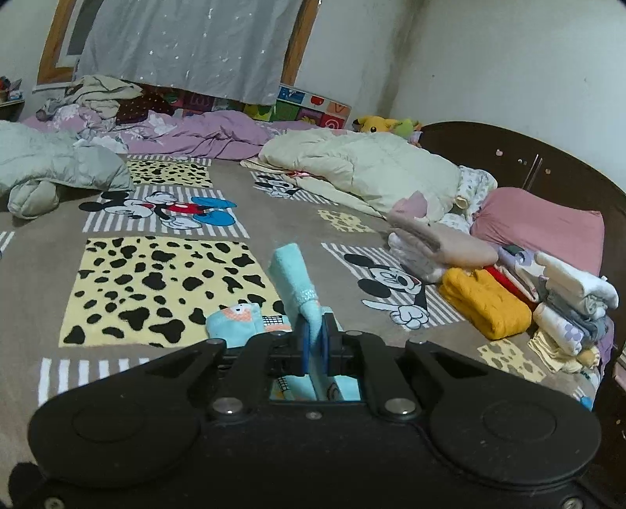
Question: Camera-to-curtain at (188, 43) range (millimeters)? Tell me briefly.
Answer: Roughly 1081 mm from the viewpoint.

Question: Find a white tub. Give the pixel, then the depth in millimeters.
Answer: This photo doesn't show any white tub.

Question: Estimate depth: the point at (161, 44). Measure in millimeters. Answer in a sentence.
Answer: The camera is 1012 mm from the point at (161, 44).

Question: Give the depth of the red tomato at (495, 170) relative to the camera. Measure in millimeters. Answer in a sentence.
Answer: No red tomato in view, so I can't say.

